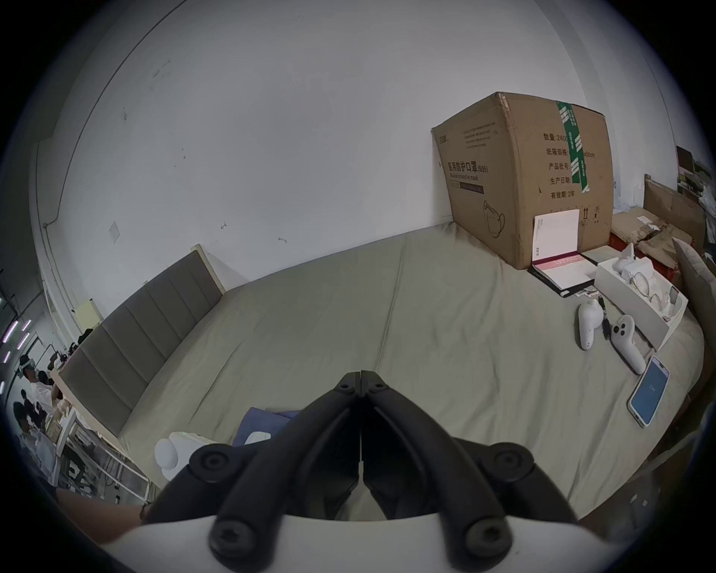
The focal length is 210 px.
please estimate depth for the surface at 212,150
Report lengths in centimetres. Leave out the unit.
84.5
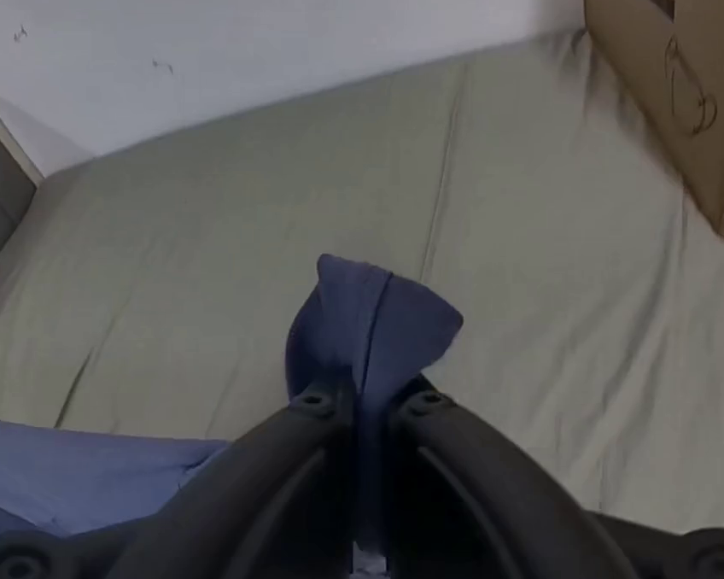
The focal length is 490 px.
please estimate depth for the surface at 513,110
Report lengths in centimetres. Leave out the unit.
74.2
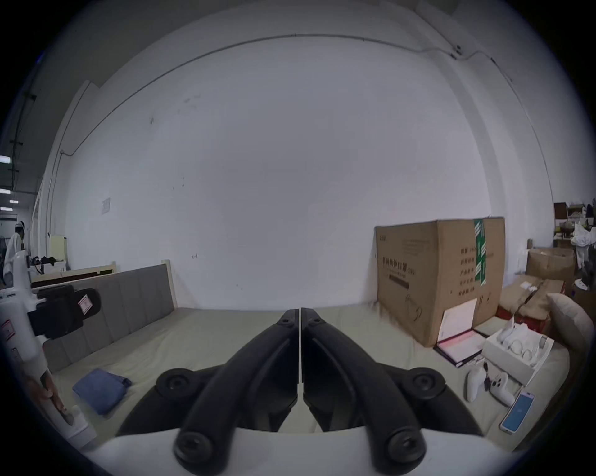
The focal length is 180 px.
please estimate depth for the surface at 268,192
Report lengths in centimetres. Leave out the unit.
110.6
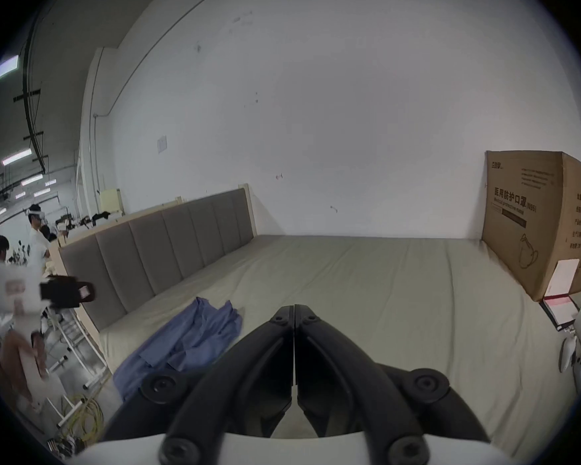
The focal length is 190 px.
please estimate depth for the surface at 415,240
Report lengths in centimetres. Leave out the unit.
86.7
